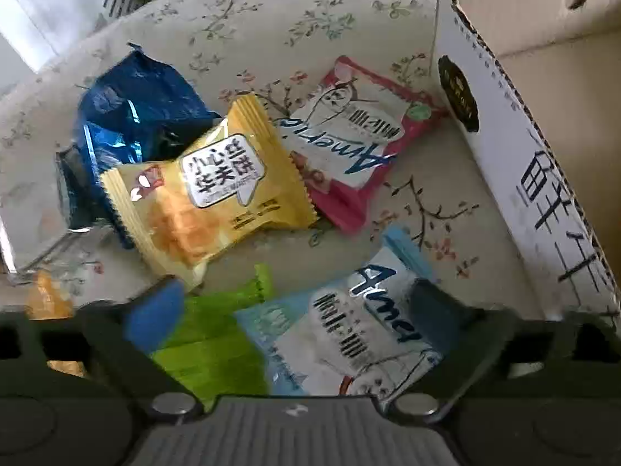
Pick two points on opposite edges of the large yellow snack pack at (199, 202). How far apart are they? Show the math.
Actual size ≈ 7.9 cm
Edges: (133, 240), (288, 153)
Size in pixels = √((288 - 133)² + (240 - 153)²) = 178 px
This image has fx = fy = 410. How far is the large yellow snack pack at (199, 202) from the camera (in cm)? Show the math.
Distance from the camera = focal length × actual size / size in pixels = 410 × 7.9 / 178 = 18.2 cm
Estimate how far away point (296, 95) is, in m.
0.224
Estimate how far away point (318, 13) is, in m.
0.260
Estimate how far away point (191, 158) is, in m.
0.172
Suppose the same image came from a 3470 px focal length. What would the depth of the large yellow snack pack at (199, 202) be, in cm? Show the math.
Distance from the camera = focal length × actual size / size in pixels = 3470 × 7.9 / 178 = 154.0 cm
